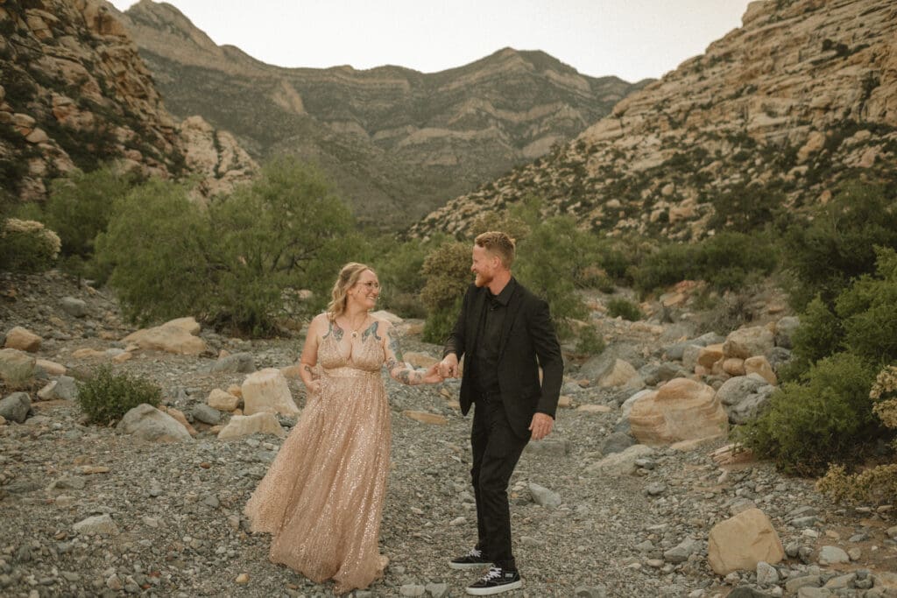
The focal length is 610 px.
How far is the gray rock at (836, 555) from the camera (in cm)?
410.9
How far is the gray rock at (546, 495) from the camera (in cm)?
615.2
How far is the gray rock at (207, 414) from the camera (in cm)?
699.2
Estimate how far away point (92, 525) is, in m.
4.098
